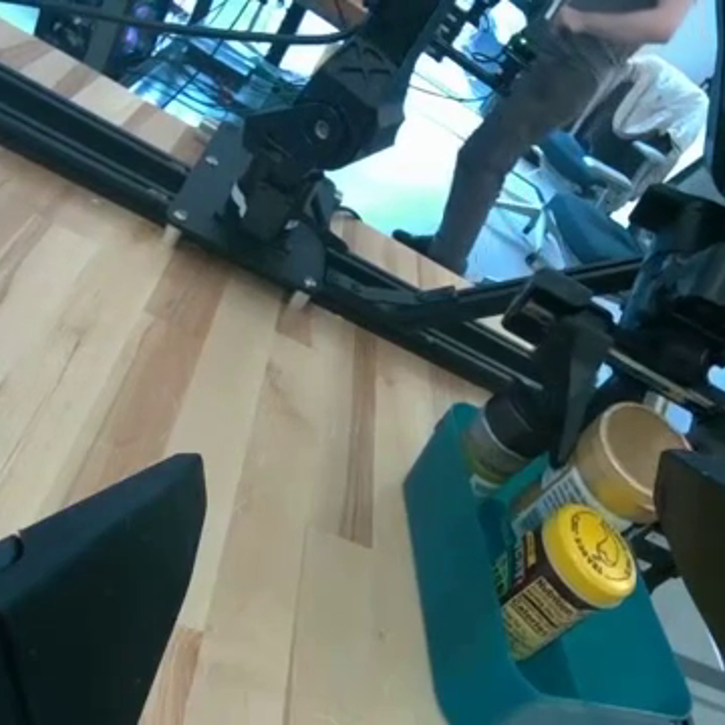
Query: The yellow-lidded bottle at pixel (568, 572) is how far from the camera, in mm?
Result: 302 millimeters or so.
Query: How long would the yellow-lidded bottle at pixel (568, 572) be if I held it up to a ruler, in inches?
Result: Maybe 2.7 inches.
